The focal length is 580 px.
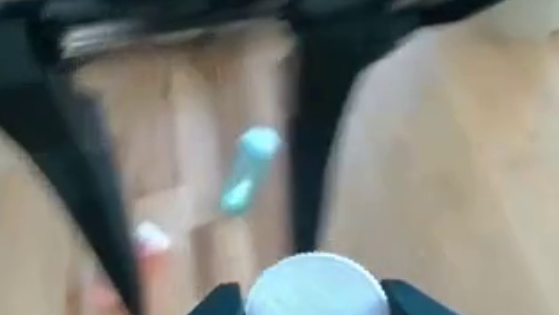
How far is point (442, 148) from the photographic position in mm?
443

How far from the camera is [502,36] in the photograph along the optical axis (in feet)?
1.625

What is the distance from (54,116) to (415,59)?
0.391 meters

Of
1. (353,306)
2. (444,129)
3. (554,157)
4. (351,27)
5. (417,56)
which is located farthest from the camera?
(417,56)

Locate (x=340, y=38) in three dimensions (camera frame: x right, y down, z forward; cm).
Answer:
(1.9, -3.6, 18.3)

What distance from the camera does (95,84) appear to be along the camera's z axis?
569mm

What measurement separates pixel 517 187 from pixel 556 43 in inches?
5.69

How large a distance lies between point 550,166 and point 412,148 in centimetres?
9.8

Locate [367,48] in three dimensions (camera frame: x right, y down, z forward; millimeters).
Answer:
(27, -34, 185)

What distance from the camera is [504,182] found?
41.6cm

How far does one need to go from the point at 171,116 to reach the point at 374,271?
0.775ft

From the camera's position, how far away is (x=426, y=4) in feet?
0.572

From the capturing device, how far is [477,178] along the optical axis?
16.63 inches

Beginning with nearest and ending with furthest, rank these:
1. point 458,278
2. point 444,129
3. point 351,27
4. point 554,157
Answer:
1. point 351,27
2. point 458,278
3. point 554,157
4. point 444,129

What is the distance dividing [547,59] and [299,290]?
445 millimetres

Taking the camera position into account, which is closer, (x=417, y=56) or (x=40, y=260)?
(x=40, y=260)

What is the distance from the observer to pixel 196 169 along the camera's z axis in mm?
479

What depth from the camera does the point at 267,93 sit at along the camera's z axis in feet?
1.684

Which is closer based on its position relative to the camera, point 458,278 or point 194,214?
point 458,278

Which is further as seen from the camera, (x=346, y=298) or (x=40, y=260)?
(x=40, y=260)

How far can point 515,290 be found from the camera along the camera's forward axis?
1.209 ft

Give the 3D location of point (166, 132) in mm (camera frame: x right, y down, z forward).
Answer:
(-100, -21, 511)

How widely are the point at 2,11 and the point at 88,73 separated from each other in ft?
1.493
